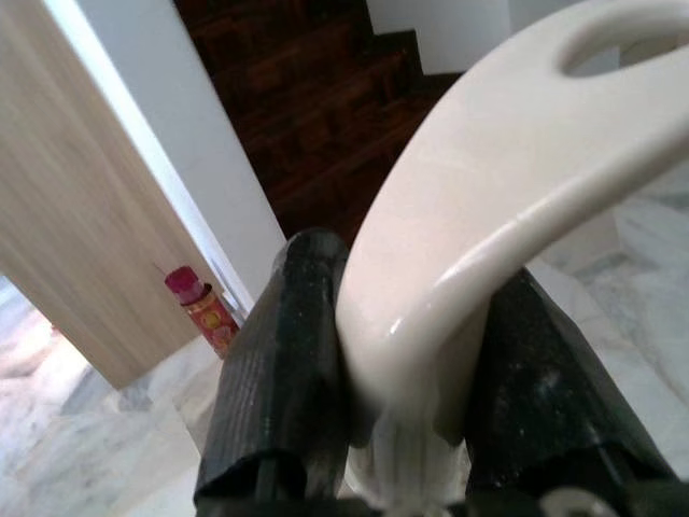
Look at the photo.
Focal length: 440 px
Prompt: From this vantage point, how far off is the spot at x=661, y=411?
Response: 32.6 inches

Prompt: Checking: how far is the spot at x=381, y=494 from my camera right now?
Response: 2.9 inches

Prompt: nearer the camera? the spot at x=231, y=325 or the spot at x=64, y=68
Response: the spot at x=64, y=68

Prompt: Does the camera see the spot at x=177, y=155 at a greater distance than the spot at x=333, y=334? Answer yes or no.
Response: yes

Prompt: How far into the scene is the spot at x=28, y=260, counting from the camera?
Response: 44.7 inches

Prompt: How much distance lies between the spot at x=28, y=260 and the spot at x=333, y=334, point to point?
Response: 53.2 inches

